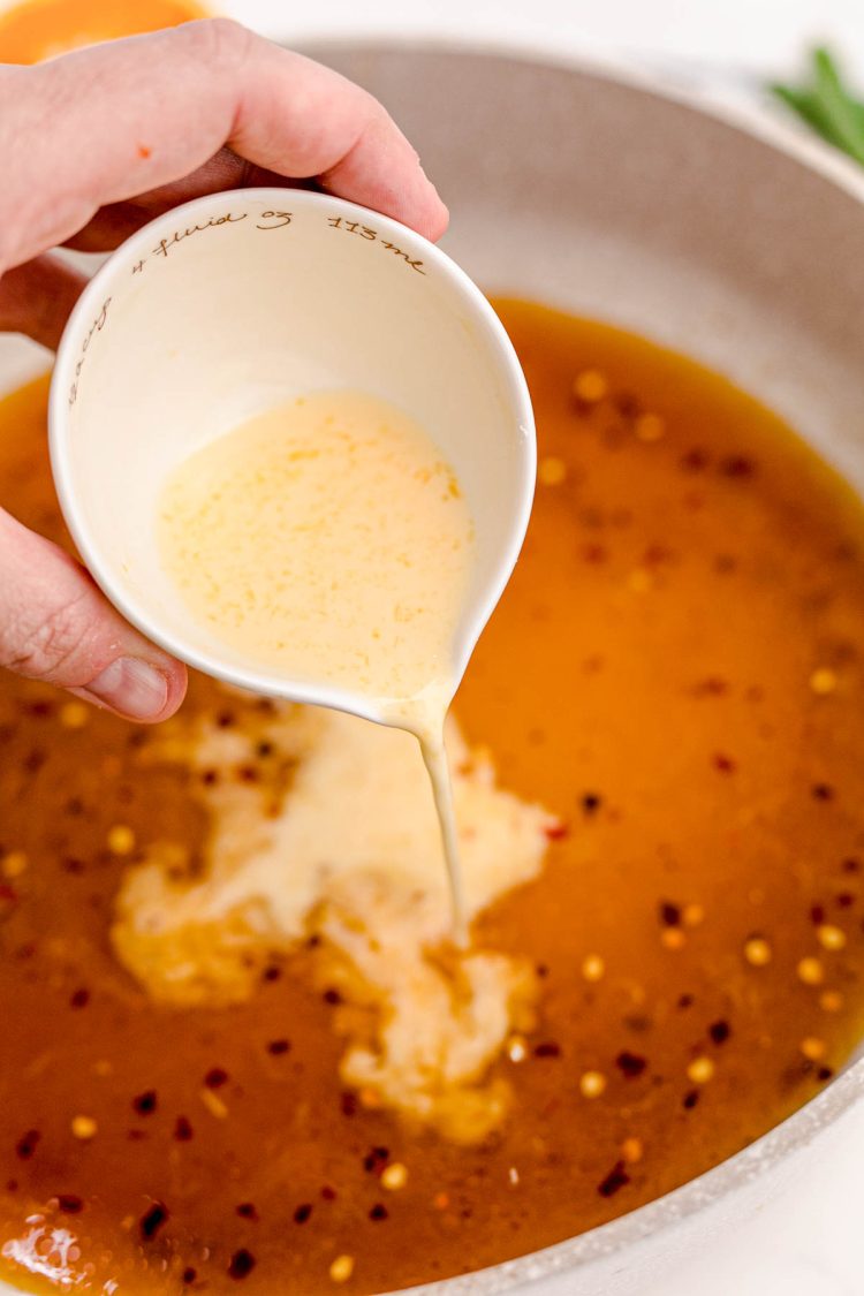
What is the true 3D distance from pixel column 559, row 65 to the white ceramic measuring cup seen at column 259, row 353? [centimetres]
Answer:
10.7
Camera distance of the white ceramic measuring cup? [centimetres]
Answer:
32.1
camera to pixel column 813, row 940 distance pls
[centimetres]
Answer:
36.6
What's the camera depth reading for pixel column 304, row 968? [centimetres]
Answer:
36.3
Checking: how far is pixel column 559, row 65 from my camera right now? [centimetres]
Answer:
38.6
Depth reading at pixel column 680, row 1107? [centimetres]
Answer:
35.2
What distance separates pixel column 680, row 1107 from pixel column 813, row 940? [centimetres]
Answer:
4.1
